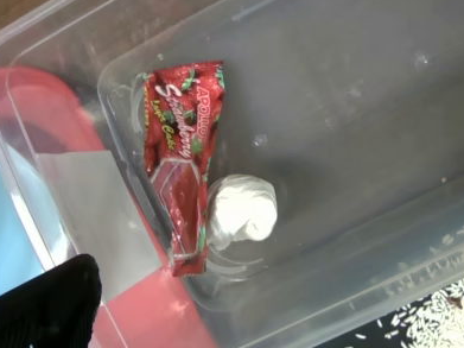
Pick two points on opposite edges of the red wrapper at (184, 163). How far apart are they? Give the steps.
Physical size ≈ 13.4 cm
Endpoints: (183, 66), (186, 274)
Size in pixels = √((186 - 183)² + (274 - 66)²) = 208 px
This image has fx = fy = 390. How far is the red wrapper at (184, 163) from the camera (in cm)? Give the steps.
Distance from the camera = focal length × physical size / size in pixels = 390 × 13.4 / 208 = 25.1 cm
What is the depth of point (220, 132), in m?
0.270
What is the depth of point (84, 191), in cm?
21.0
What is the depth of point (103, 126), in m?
0.263
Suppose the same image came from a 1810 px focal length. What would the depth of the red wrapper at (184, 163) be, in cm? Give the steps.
Distance from the camera = focal length × physical size / size in pixels = 1810 × 13.4 / 208 = 116.6 cm
